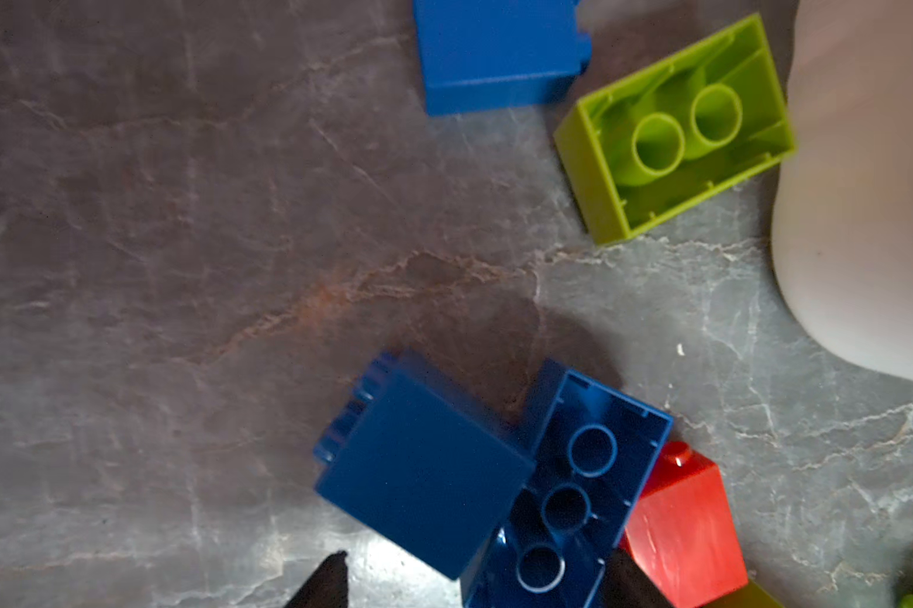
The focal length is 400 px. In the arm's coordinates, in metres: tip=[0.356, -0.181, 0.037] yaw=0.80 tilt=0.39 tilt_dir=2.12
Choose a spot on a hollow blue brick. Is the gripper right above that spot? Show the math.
Hollow blue brick: at (575, 517)
Where the gripper would land: (470, 558)
Gap right in the picture ~ 0.028 m
Gap up in the picture ~ 0.008 m
Picture right, in the arm's axes = (cos(yaw), sin(yaw)) = (cos(0.80), sin(0.80)) = (0.697, 0.717)
Picture up, in the arm's axes = (-sin(yaw), cos(yaw)) = (-0.717, 0.697)
Move = gap right * picture right + gap up * picture up = 0.028 * (0.697, 0.717) + 0.008 * (-0.717, 0.697) = (0.014, 0.026) m
Target = tip + move = (0.356, -0.181) + (0.014, 0.026) = (0.370, -0.155) m
Length of the move = sqrt(0.014**2 + 0.026**2) = 0.030 m
Lined up (within 0.02 m)? 0.030 >= 0.02, so no
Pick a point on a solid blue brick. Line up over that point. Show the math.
Solid blue brick: at (424, 473)
Where the gripper would land: (470, 558)
Gap right in the picture ~ -0.012 m
Gap up in the picture ~ 0.026 m
Picture right, in the arm's axes = (cos(yaw), sin(yaw)) = (cos(0.80), sin(0.80)) = (0.697, 0.717)
Picture up, in the arm's axes = (-sin(yaw), cos(yaw)) = (-0.717, 0.697)
Move = gap right * picture right + gap up * picture up = -0.012 * (0.697, 0.717) + 0.026 * (-0.717, 0.697) = (-0.027, 0.010) m
Target = tip + move = (0.356, -0.181) + (-0.027, 0.010) = (0.329, -0.171) m
Length of the move = sqrt((-0.027)**2 + 0.010**2) = 0.029 m
Lined up before the move (within 0.02 m)? 0.029 >= 0.02, so no
